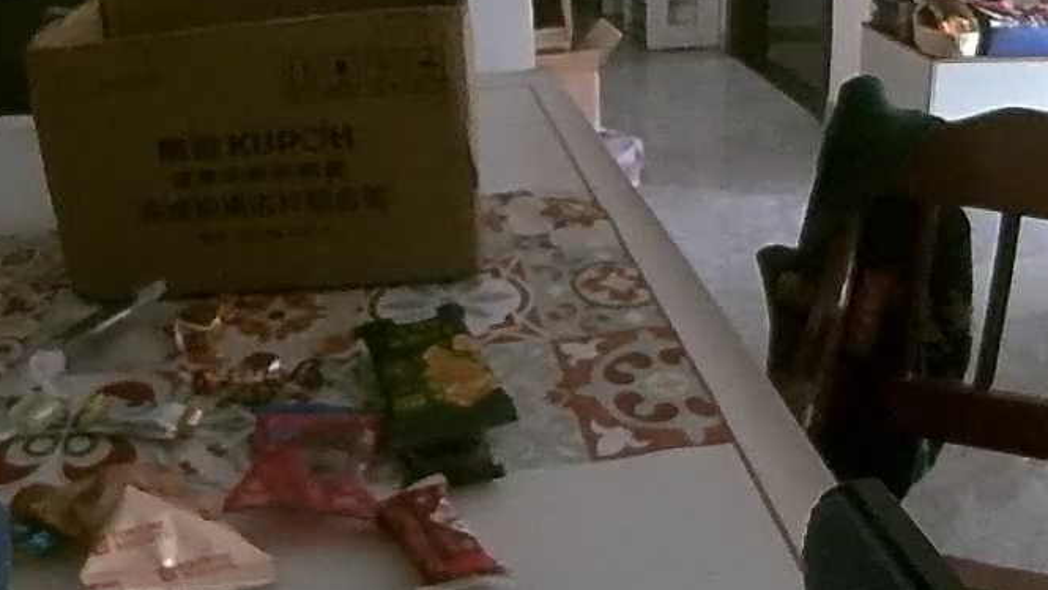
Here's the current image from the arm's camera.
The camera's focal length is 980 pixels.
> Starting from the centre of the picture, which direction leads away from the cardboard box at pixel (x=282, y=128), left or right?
Right.
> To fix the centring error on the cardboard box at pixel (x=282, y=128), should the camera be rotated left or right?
Left.
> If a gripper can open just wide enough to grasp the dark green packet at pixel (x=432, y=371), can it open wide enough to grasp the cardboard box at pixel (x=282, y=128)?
No.
